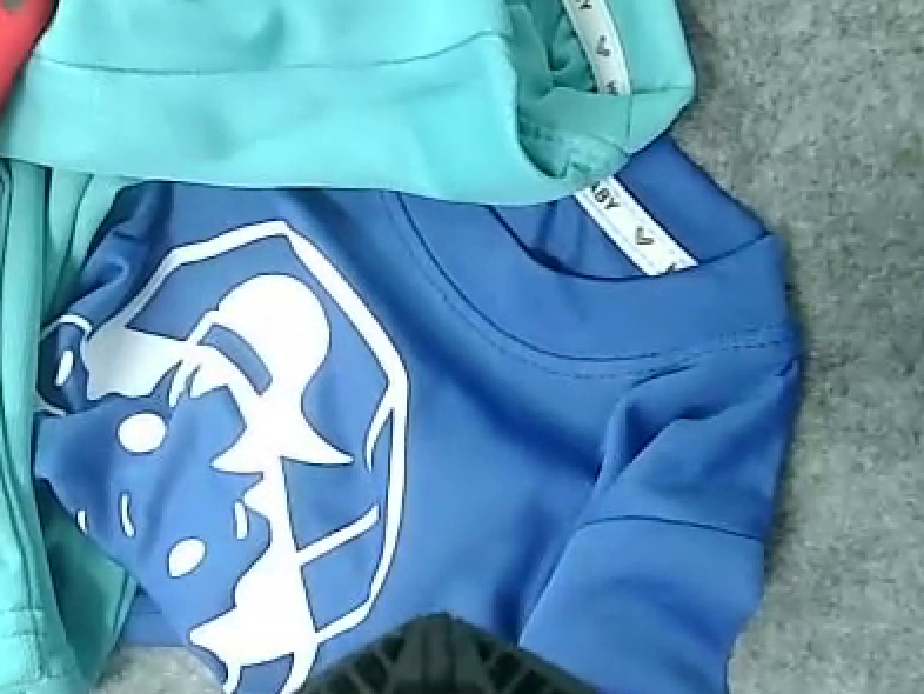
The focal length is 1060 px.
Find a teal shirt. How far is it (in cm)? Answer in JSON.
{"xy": [454, 50], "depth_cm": 22.2}
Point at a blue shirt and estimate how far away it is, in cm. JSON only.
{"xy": [344, 415], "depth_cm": 26.6}
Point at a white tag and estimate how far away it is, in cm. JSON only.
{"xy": [584, 15], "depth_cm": 26.0}
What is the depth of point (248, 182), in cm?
26.7
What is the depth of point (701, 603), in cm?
24.1
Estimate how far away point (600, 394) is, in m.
0.262
